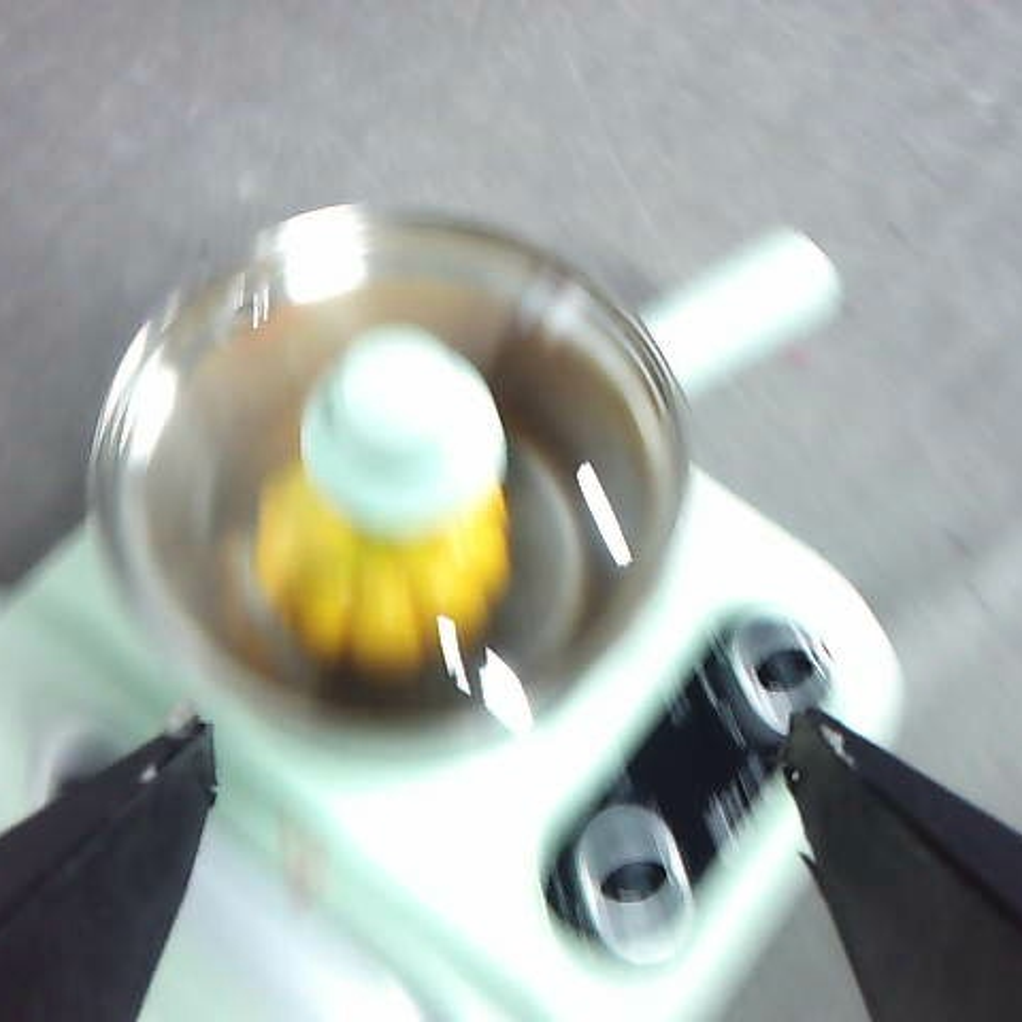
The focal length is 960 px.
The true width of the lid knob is 5 cm.
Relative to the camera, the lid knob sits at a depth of 22 cm.
